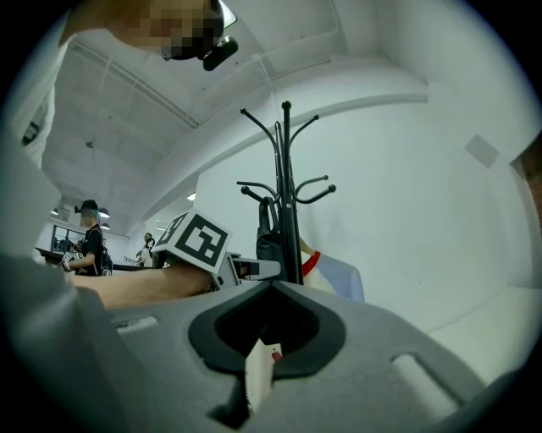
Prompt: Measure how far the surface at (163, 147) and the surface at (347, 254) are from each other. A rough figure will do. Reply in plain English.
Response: They're about 411 cm apart.

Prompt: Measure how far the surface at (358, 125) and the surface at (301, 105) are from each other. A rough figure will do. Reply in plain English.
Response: They're about 52 cm apart.

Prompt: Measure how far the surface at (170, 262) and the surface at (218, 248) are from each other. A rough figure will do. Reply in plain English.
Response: They're about 7 cm apart.

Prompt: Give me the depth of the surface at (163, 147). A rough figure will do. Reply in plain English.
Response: 244 cm, roughly.

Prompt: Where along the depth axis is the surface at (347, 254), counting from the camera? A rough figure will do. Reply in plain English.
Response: About 51 cm from the camera.

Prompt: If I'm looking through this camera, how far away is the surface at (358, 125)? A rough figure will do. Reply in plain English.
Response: Roughly 65 cm from the viewpoint.

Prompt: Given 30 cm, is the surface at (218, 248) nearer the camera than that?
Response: Yes

